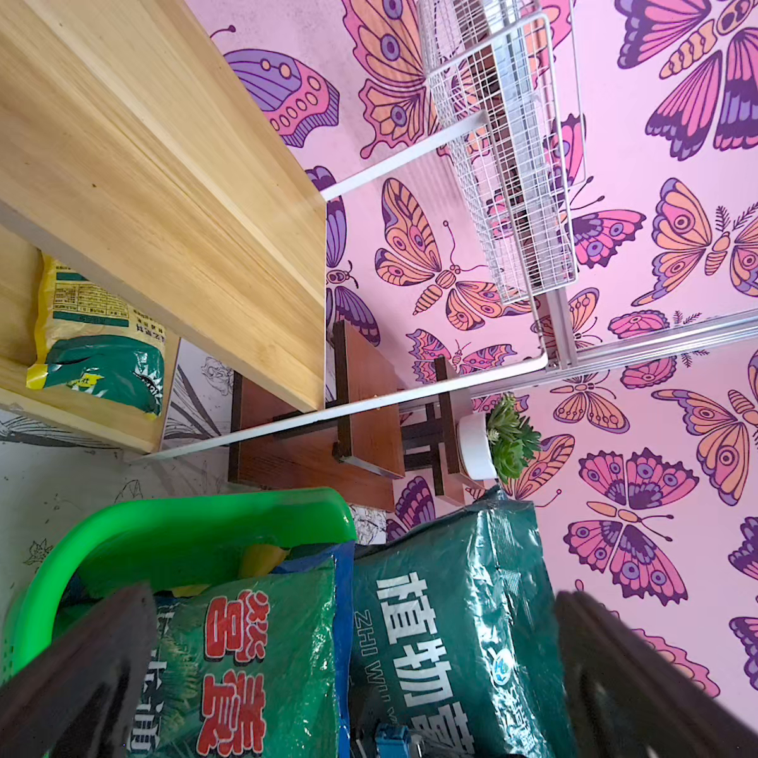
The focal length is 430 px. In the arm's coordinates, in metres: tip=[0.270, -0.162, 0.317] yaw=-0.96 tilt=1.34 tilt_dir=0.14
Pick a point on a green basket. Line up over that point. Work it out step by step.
Green basket: pixel (131, 530)
Where the gripper would land: (71, 630)
Gap right in the picture ≈ 0.094 m
Gap up in the picture ≈ 0.063 m
Picture right, in the arm's axes = (cos(yaw), sin(yaw)) = (cos(-0.96), sin(-0.96)) = (0.574, -0.819)
Picture up, in the arm's axes = (-sin(yaw), cos(yaw)) = (0.819, 0.574)
Move = gap right × picture right + gap up × picture up = 0.094 × (0.574, -0.819) + 0.063 × (0.819, 0.574) = (0.106, -0.041) m
Target = tip + move = (0.270, -0.162) + (0.106, -0.041) = (0.376, -0.203) m
Distance to move = √(0.106² + (-0.041)²) = 0.114 m
Already lined up (within 0.02 m)? 0.114 ≥ 0.02, so no
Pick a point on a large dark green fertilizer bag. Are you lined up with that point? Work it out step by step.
Large dark green fertilizer bag: pixel (456, 635)
Where the gripper would land: (71, 630)
Gap right in the picture ≈ 0.189 m
Gap up in the picture ≈ 0.005 m
Picture right, in the arm's axes = (cos(yaw), sin(yaw)) = (cos(-0.96), sin(-0.96)) = (0.574, -0.819)
Picture up, in the arm's axes = (-sin(yaw), cos(yaw)) = (0.819, 0.574)
Move = gap right × picture right + gap up × picture up = 0.189 × (0.574, -0.819) + 0.005 × (0.819, 0.574) = (0.113, -0.152) m
Target = tip + move = (0.270, -0.162) + (0.113, -0.152) = (0.383, -0.314) m
Distance to move = √(0.113² + (-0.152)²) = 0.189 m
Lined up (within 0.02 m)? 0.189 ≥ 0.02, so no
